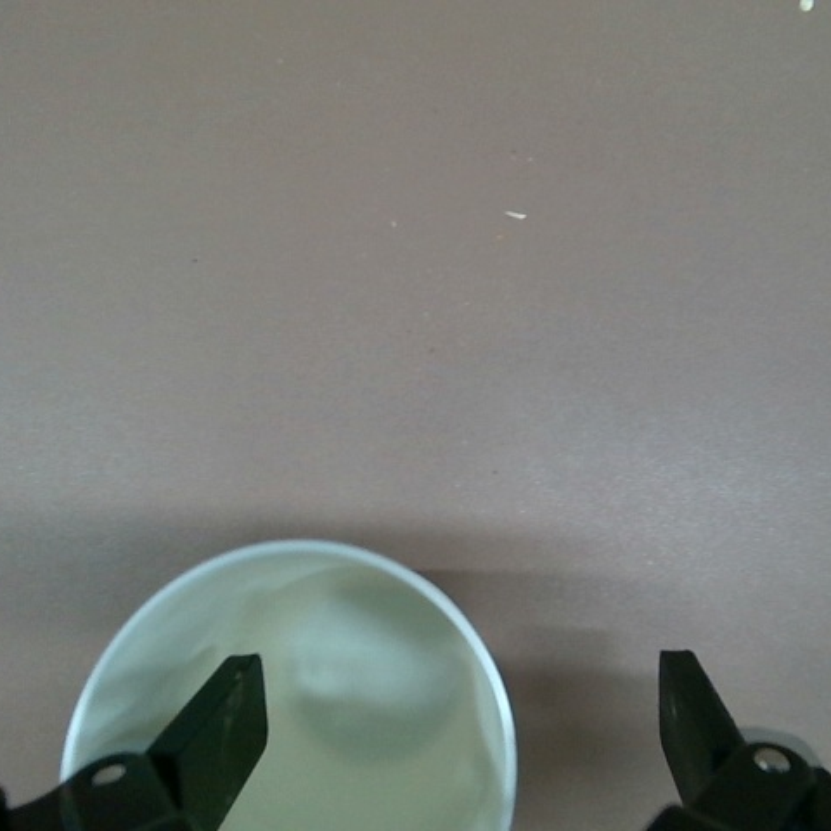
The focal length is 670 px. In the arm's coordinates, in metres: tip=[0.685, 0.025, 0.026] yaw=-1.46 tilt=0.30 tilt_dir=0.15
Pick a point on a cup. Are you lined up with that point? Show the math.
Cup: pixel (388, 705)
Going straight down, the gripper lands at: (465, 653)
Error right in the picture ≈ -0.023 m
Error up in the picture ≈ -0.017 m
Picture right, in the arm's axes = (cos(yaw), sin(yaw)) = (cos(-1.46), sin(-1.46)) = (0.111, -0.994)
Picture up, in the arm's axes = (-sin(yaw), cos(yaw)) = (0.994, 0.111)
Move = error right * picture right + error up * picture up = -0.023 * (0.111, -0.994) + (-0.017) * (0.994, 0.111) = (-0.019, 0.021) m
New position = tip + move = (0.685, 0.025) + (-0.019, 0.021) = (0.666, 0.046) m
Distance to move = sqrt((-0.019)^2 + 0.021^2) = 0.028 m
Lined up (within 0.02 m)? 0.028 >= 0.02, so no
